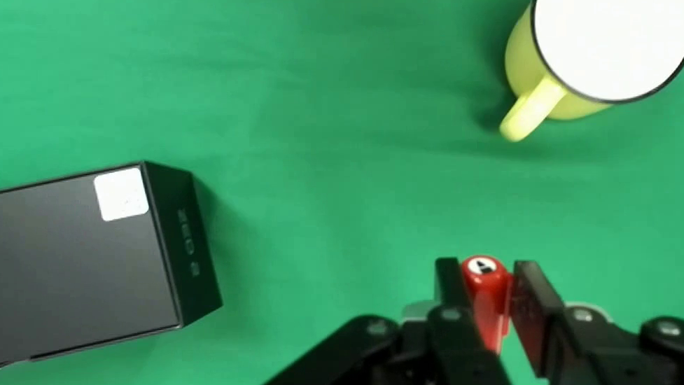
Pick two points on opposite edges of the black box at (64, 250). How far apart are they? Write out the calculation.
Physical size ≈ 9.6 cm
Edge pixels: (50, 180), (85, 347)
Apparent size = √((85 - 50)² + (347 - 180)²) = 171 px
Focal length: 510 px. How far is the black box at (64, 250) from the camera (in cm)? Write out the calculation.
Distance = focal length × physical size / apparent size = 510 × 9.6 / 171 = 28.6 cm
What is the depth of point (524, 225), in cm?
37.7
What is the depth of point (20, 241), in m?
0.29
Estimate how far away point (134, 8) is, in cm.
35.9
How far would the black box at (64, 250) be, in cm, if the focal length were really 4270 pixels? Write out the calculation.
Distance = focal length × physical size / apparent size = 4270 × 9.6 / 171 = 239.7 cm
